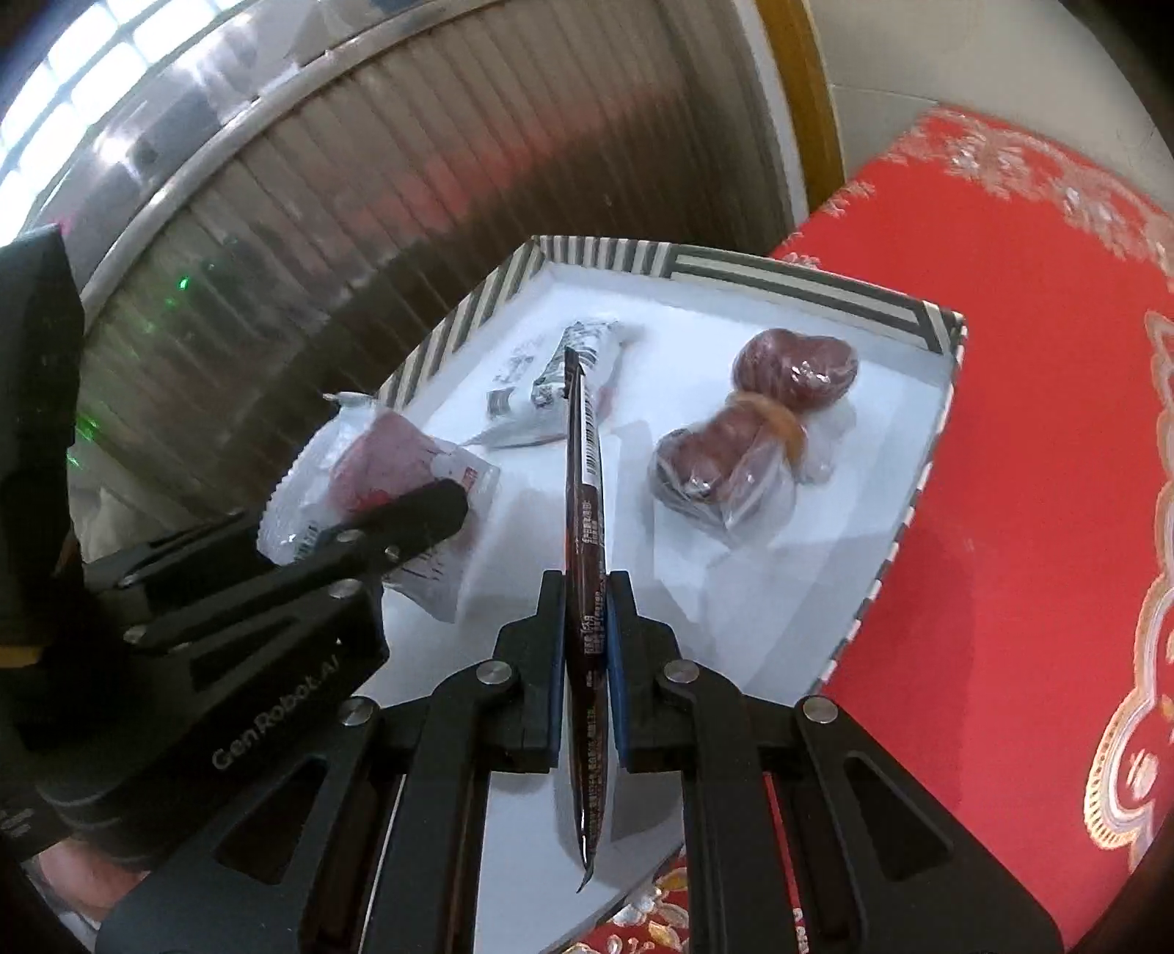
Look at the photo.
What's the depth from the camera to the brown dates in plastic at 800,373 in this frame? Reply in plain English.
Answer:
The brown dates in plastic at 800,373 is at a depth of 110 millimetres.
